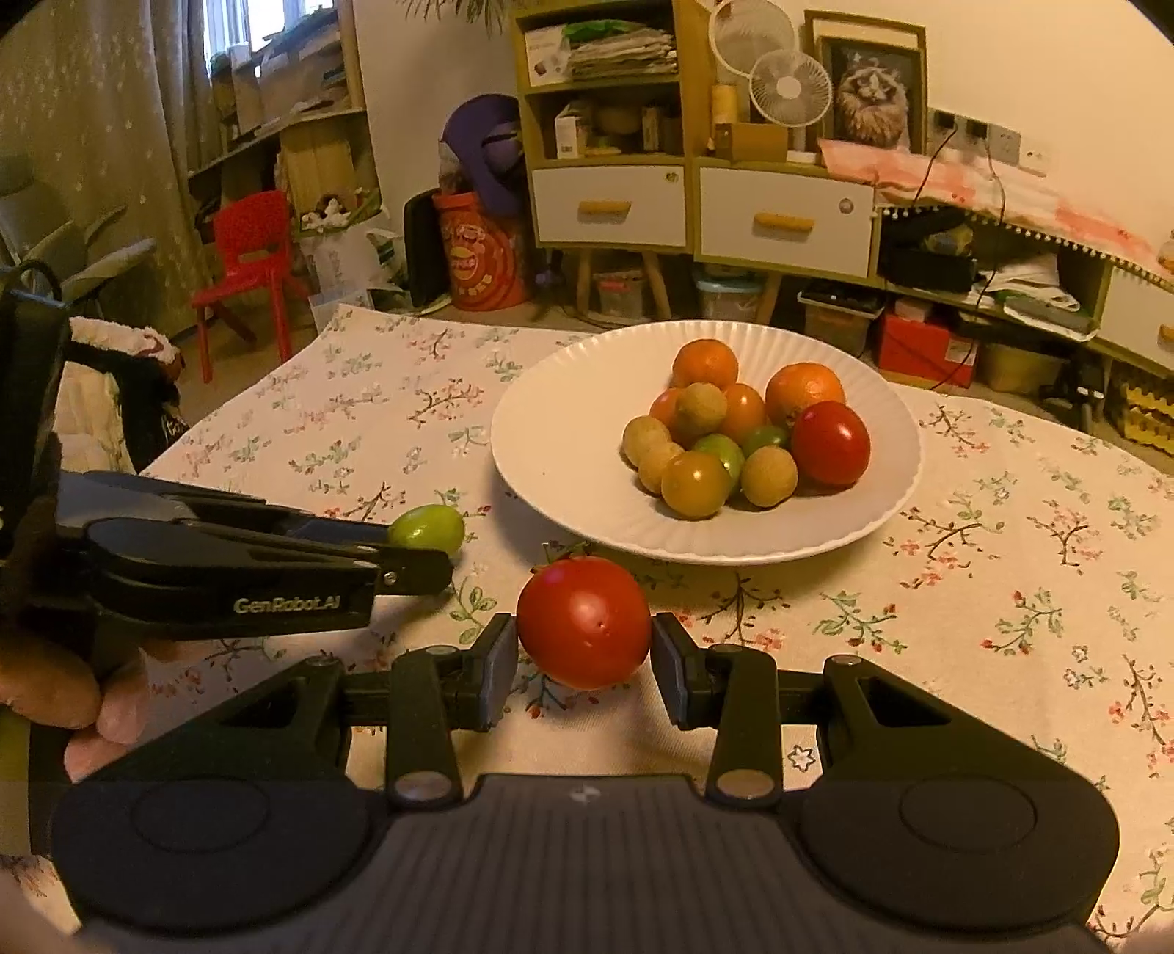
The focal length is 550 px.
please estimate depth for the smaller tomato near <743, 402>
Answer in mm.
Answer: 262mm
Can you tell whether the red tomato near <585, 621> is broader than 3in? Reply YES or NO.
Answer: NO
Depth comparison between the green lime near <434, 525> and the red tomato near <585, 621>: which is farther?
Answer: The green lime
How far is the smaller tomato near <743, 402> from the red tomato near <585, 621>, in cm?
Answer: 17.1cm
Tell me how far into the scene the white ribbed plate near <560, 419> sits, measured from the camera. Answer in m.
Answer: 0.289m
